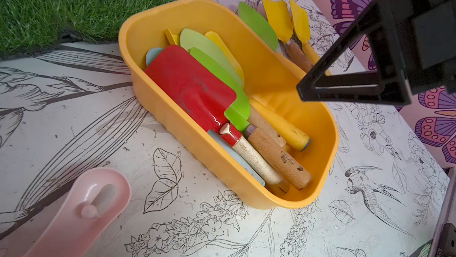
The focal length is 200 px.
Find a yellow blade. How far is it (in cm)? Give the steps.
Position in the image: (275, 8)
Edges: (274, 1), (285, 43)
Span in pixels = sqrt((285 - 274)^2 + (43 - 1)^2) = 43 px
True span ≈ 9.2 cm
Depth = focal length * true span / span in pixels = 200 * 9.2 / 43 = 42.8 cm
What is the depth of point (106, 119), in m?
0.208
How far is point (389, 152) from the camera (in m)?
0.412
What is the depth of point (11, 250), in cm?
14.5
